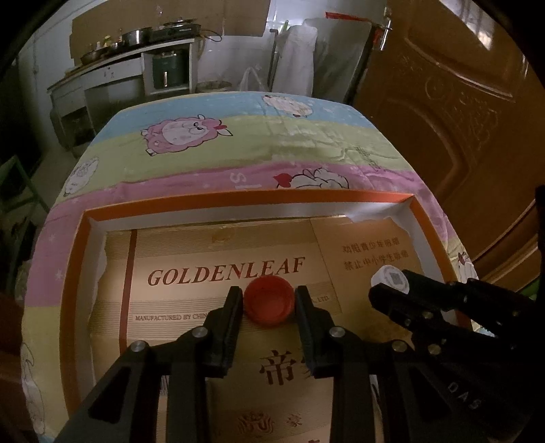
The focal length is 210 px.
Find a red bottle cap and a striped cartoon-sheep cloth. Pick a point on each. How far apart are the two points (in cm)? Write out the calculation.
Red bottle cap: pixel (268, 300), depth ≈ 11.8 cm
Striped cartoon-sheep cloth: pixel (238, 143), depth ≈ 22.9 cm
Gap across the image ≈ 15.3 cm
Depth gap = 22.9 − 11.8 = 11.1 cm
Distance = √(gap across the image² + depth gap²) = √(15.3² + 11.1²) = 18.9 cm
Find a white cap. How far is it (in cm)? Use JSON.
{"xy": [388, 278], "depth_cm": 12.9}
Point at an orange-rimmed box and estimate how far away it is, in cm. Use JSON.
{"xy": [245, 201], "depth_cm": 14.6}
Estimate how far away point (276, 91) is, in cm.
106.8
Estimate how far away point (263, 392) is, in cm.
9.8
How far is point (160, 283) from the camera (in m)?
0.126
